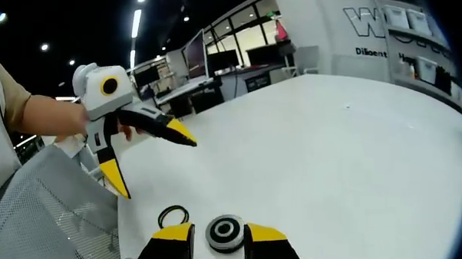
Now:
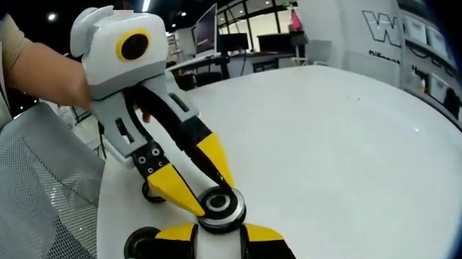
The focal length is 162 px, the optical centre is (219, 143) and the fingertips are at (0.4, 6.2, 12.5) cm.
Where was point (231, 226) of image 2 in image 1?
[235, 247]
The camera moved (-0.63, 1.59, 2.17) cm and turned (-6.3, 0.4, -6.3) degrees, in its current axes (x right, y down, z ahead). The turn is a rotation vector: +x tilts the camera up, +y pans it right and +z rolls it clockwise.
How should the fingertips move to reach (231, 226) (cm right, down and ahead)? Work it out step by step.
Match in image 1: (235, 247)
Lens distortion: too large to triangulate
Depth ≈ 11.4 cm
Right of the camera ≈ 1.0 cm
Down from the camera ≈ 6.4 cm
Offset = (right, down, depth) − fingertips = (1.0, 6.4, 11.4) − (0.4, 6.2, 12.5) = (0.6, 0.2, -1.1) cm
Is that point where the fingertips would close? yes
